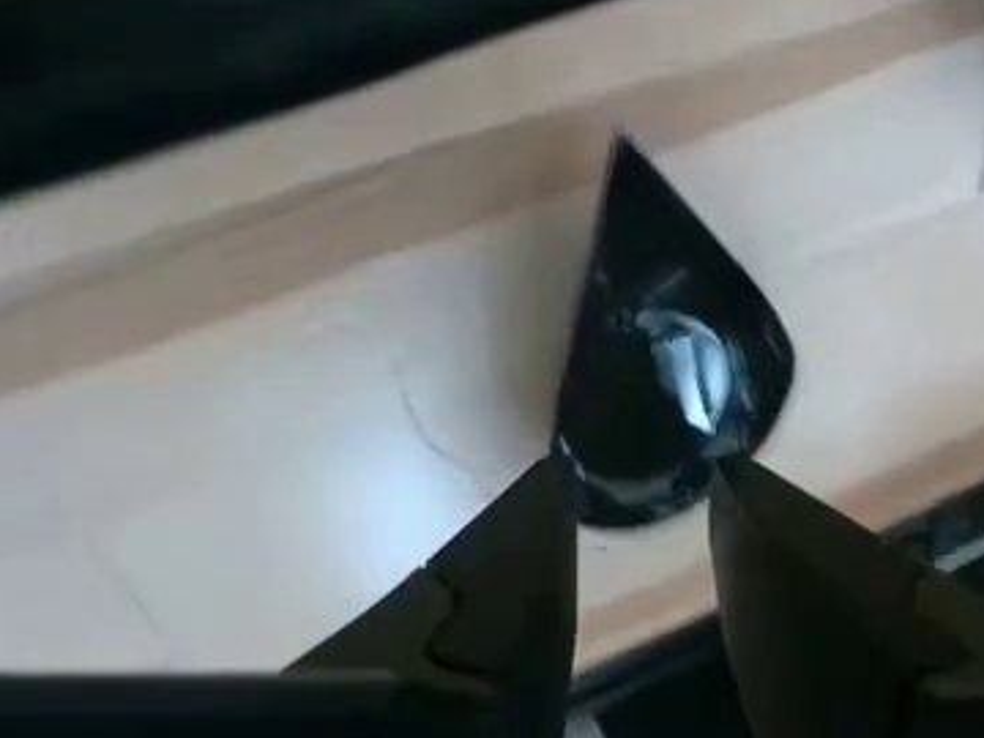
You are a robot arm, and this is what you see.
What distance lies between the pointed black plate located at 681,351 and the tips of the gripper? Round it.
roughly 4 cm
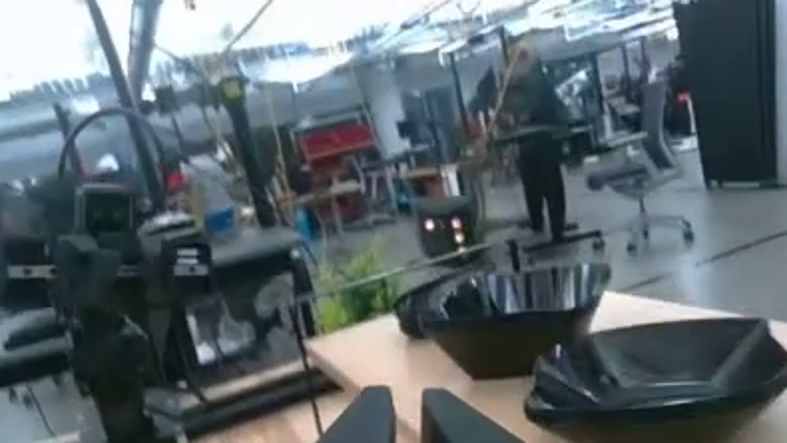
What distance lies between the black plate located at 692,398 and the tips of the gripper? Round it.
roughly 15 cm
